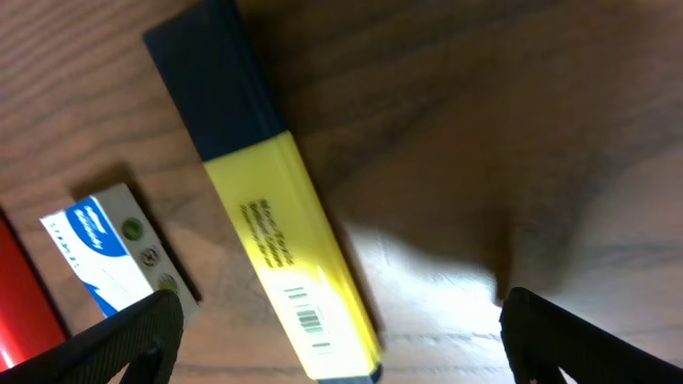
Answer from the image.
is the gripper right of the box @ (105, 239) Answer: Yes
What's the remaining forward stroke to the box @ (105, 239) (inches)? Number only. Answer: 0.7
